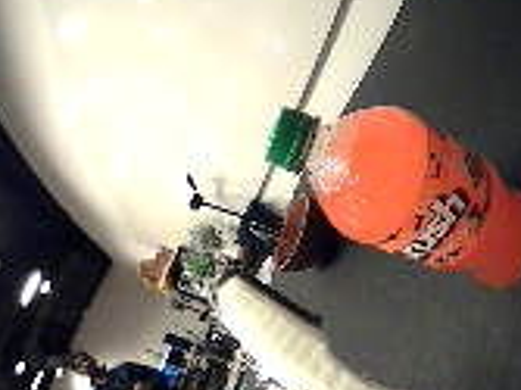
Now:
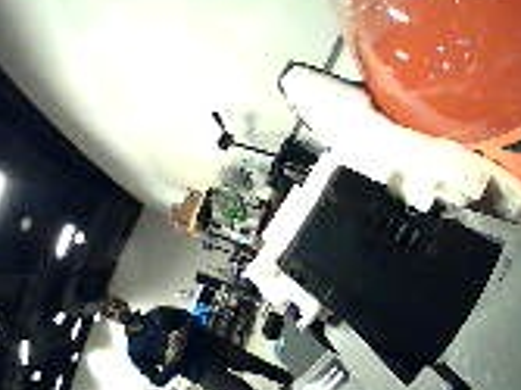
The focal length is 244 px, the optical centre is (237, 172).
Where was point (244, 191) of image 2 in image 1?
[213, 249]
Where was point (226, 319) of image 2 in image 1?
[196, 382]
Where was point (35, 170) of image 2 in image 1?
[10, 212]
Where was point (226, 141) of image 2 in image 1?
[197, 202]
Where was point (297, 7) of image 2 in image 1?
[261, 89]
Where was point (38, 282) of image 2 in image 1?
[3, 328]
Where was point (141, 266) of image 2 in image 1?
[108, 322]
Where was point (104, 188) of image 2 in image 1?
[74, 240]
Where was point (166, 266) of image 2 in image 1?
[134, 324]
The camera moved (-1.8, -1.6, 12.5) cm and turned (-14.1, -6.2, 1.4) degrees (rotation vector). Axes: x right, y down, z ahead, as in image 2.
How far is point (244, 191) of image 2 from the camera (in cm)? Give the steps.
Match in image 1: (213, 249)
Lens distortion: small
Without the rotation = (213, 249) rotated by (14.1, 6.2, -1.4) degrees = (241, 187)
Shift in y = 187 − 191 = -4 px, too small to triangulate
Depth ≈ 175.3 cm
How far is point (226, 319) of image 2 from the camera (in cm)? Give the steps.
Match in image 1: (196, 382)
Lens distortion: too large to triangulate
Depth ≈ 463.5 cm
